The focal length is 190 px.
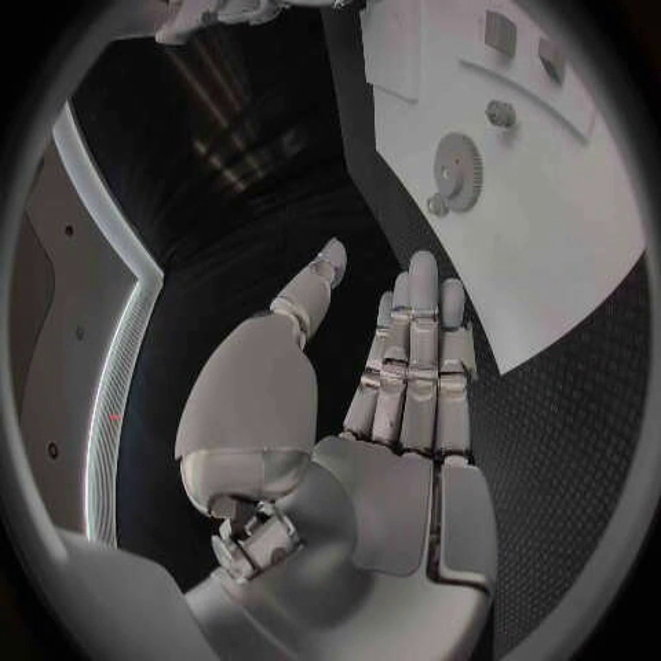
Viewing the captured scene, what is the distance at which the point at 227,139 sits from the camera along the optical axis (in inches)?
28.87

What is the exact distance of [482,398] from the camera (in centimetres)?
18.4

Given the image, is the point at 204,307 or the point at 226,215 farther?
the point at 226,215

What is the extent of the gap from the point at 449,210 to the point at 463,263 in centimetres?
4.9

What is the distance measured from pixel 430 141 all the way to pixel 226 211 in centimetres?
152.9

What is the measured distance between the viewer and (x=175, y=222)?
3.660ft

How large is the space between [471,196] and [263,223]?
1291 millimetres

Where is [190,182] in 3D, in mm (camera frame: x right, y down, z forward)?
(-995, -835, 932)

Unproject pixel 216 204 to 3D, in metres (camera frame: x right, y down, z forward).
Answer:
(-0.878, -0.768, 1.140)

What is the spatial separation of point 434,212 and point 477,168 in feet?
0.221

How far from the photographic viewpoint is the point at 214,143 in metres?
0.721

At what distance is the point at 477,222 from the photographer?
0.433ft

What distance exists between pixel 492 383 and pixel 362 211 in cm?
99.6

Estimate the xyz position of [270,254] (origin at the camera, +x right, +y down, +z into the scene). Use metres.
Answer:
(-0.360, -0.357, 1.014)

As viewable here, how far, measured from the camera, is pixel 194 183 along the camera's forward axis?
95.3 centimetres

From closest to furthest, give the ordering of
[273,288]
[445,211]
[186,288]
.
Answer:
1. [445,211]
2. [273,288]
3. [186,288]

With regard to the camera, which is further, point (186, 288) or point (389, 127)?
point (186, 288)

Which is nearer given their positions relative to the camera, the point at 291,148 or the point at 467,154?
the point at 467,154

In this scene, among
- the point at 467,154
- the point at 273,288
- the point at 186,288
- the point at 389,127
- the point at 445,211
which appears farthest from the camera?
the point at 186,288

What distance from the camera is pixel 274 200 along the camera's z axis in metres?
1.197

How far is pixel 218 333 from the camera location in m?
0.896

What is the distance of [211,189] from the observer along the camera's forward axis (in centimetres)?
103.1

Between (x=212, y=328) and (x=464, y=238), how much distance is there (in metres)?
1.112
